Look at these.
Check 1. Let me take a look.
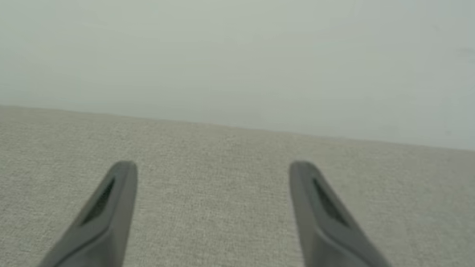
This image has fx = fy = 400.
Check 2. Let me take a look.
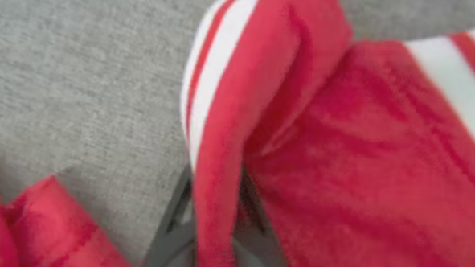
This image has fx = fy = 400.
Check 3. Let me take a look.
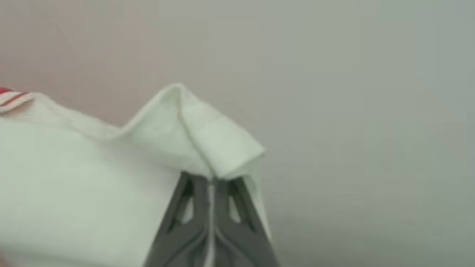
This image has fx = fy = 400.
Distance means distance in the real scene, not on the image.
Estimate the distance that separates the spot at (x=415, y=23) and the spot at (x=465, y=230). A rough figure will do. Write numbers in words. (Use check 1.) thirty-two centimetres
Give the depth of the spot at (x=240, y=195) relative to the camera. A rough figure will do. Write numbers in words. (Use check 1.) thirty-three centimetres
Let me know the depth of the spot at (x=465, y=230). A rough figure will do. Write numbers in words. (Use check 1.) thirty-two centimetres
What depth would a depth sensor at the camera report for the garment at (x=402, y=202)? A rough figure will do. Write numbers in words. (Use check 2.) nine centimetres
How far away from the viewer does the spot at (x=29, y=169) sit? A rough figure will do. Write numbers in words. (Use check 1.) thirty-four centimetres
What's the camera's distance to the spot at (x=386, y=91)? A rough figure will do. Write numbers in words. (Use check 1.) fifty-nine centimetres
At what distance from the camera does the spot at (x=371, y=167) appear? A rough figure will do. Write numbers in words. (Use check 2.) nine centimetres
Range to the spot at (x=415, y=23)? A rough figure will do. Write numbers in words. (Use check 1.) fifty-five centimetres
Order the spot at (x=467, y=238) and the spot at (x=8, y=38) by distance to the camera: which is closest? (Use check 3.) the spot at (x=8, y=38)
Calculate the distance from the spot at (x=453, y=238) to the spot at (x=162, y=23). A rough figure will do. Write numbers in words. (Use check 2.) nine centimetres
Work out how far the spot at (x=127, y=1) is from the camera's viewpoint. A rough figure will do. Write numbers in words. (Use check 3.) thirty-one centimetres
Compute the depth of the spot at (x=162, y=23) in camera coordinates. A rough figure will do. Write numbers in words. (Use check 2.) ten centimetres
